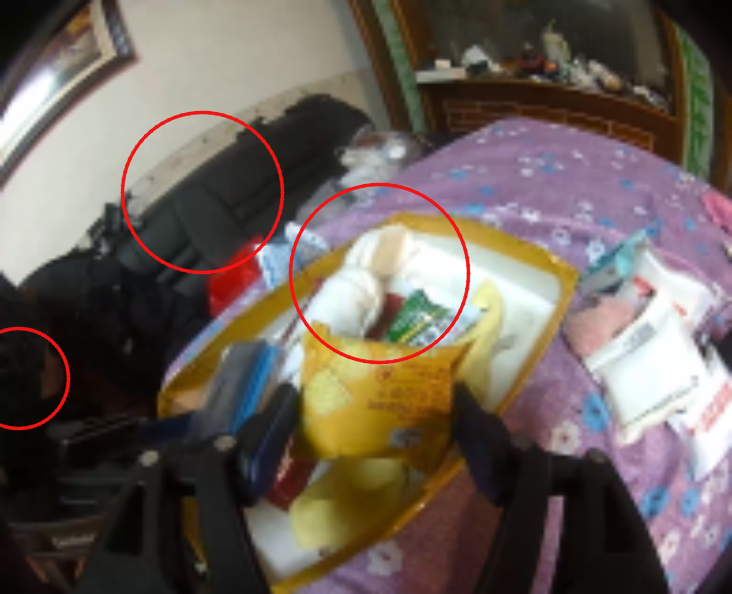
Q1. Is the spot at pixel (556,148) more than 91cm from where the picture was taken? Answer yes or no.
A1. no

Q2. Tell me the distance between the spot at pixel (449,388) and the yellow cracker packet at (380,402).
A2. Just about 2.7cm.

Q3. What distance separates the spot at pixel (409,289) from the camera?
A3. Roughly 23.6cm.

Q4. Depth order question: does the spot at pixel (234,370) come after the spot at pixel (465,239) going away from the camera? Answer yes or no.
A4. no

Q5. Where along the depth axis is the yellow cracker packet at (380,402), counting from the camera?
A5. I'd say 10.1cm.

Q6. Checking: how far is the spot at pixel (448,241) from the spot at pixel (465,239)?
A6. My estimate is 1.9cm.

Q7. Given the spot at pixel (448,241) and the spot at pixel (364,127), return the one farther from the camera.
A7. That's the spot at pixel (364,127).

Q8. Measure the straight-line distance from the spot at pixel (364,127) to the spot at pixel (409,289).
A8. Around 113.1cm.

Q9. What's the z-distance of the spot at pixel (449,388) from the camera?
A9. Its depth is about 10.2cm.

